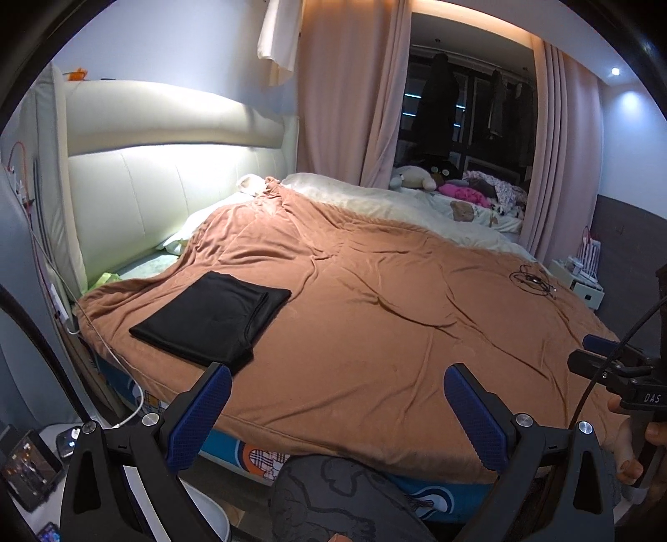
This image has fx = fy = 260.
1. Guess how far the spot at pixel (138, 192) is from the lens. Use cm. No need to be exact. Use a full sentence.
From the look of it, the spot at pixel (138, 192) is 58cm from the camera.
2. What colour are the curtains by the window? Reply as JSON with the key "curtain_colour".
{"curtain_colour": "pink"}
3. How far does the folded black garment at pixel (211, 319) lie from the point of view of this shot, in cm? No need to be exact. Use a full sentence.
The distance between the camera and the folded black garment at pixel (211, 319) comes out to 45cm.
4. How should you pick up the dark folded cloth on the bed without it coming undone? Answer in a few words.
Grip all layers together, lift slowly
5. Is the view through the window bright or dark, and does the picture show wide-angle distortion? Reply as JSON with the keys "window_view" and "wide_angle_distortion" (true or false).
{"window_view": "dark", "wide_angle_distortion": true}
6. Distance between the spot at pixel (138, 192) and the folded black garment at pixel (211, 319) please
Use cm. No need to be exact. Reply in plain English.
Straight-line distance, the spot at pixel (138, 192) to the folded black garment at pixel (211, 319): 53cm.
